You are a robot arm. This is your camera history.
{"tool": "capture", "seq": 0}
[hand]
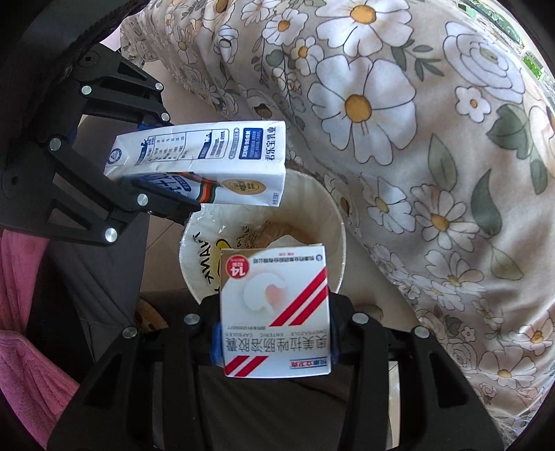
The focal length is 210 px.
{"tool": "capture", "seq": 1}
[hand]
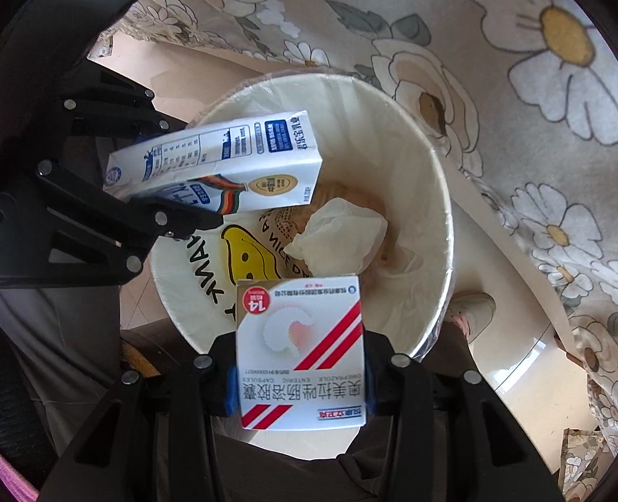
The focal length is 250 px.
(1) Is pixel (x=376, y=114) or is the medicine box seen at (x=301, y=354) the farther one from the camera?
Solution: Pixel (x=376, y=114).
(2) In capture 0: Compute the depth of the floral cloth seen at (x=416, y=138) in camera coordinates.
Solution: About 9.5 centimetres.
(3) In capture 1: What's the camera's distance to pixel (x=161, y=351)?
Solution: About 23.8 centimetres.
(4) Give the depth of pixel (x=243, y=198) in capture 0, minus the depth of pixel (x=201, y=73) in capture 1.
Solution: -40.0 centimetres.
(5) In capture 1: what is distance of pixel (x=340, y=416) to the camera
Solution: About 6.9 centimetres.
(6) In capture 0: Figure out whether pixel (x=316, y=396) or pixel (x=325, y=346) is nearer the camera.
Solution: Pixel (x=325, y=346).
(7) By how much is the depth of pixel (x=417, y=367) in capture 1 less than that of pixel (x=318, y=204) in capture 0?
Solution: 26.4 centimetres.
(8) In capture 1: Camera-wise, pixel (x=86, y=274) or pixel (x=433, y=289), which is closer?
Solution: Pixel (x=86, y=274).
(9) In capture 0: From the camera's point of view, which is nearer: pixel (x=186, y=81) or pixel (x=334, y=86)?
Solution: Pixel (x=334, y=86).
